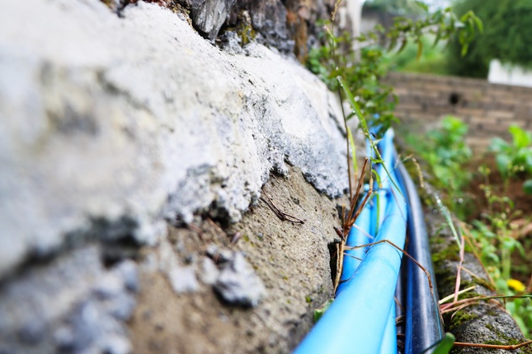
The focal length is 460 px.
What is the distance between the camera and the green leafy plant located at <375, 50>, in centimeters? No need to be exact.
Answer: Around 75 centimeters.
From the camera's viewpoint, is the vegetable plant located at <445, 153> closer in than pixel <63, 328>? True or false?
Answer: false
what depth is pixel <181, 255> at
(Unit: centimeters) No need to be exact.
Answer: About 30 centimeters from the camera.
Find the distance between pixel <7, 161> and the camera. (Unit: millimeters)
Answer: 249 millimeters or so.
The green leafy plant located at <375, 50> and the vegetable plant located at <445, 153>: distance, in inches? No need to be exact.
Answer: I'd say 29 inches.
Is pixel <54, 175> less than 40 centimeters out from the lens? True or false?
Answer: true
